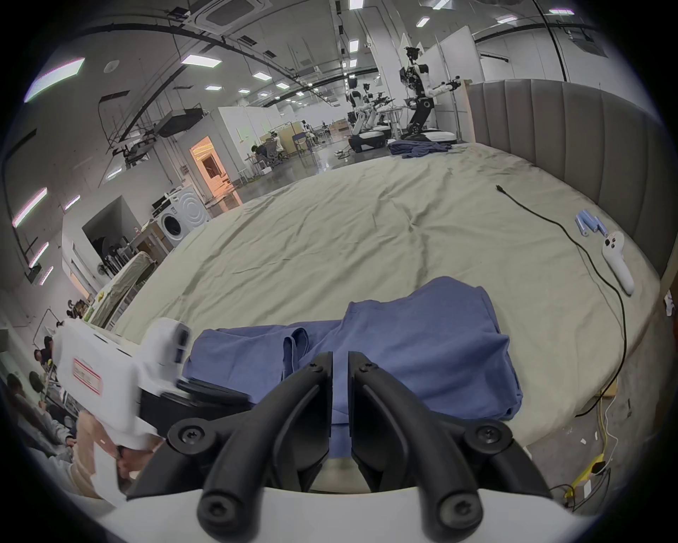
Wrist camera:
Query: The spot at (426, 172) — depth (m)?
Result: Around 0.58m.
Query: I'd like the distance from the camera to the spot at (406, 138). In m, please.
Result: Depth: 2.05m.
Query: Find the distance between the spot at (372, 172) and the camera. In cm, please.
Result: Roughly 73cm.
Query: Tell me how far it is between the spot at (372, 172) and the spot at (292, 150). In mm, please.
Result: Best guess: 6790mm.
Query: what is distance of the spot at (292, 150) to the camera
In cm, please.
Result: I'd estimate 606cm.
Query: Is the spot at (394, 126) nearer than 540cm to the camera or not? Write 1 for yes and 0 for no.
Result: 1
